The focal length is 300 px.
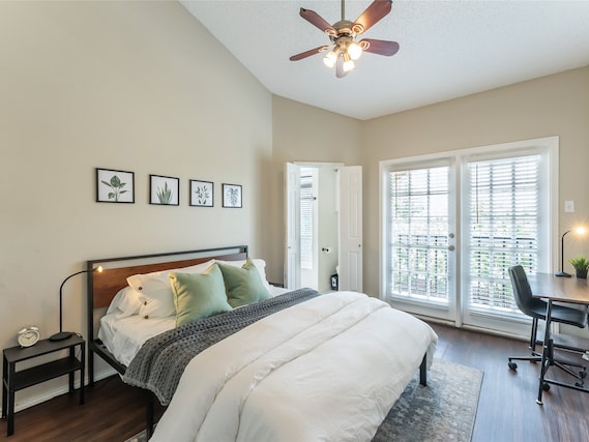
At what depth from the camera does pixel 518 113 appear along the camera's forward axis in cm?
344

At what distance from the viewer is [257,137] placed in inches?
158

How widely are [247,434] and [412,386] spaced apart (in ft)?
5.59

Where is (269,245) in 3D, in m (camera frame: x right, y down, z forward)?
(-0.35, 0.35, 4.21)

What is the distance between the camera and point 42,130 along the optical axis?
2.20m

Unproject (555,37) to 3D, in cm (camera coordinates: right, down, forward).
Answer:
(231, -163, 270)

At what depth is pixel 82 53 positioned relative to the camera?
2.40 metres

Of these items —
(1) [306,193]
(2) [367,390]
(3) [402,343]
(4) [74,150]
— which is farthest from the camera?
(1) [306,193]

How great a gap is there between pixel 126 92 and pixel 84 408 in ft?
8.45

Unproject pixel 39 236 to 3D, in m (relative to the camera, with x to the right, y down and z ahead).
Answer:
(-1.89, 0.11, 2.19)

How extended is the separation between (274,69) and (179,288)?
9.20 feet

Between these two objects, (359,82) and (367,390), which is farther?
(359,82)

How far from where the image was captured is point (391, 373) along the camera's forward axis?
1.72m

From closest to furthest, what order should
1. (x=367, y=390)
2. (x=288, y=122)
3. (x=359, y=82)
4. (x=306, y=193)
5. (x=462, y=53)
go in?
1. (x=367, y=390)
2. (x=462, y=53)
3. (x=359, y=82)
4. (x=288, y=122)
5. (x=306, y=193)

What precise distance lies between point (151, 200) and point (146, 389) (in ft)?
5.49

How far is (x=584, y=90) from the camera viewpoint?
3106mm

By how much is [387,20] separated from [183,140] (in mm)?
2223

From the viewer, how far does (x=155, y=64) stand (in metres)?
2.89

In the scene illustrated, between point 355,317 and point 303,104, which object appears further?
point 303,104

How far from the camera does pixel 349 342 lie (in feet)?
5.93

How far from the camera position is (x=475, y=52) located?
2944mm

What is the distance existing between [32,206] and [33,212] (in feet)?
0.15

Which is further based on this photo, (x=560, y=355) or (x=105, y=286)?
(x=560, y=355)
